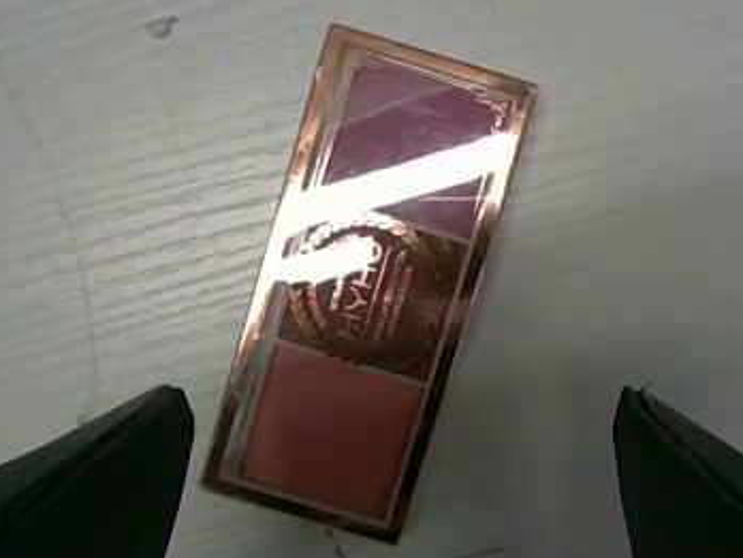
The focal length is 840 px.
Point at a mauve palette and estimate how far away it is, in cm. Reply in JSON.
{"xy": [374, 308], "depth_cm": 18.4}
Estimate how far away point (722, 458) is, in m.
0.11
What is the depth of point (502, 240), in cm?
18.7
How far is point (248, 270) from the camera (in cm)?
18.8
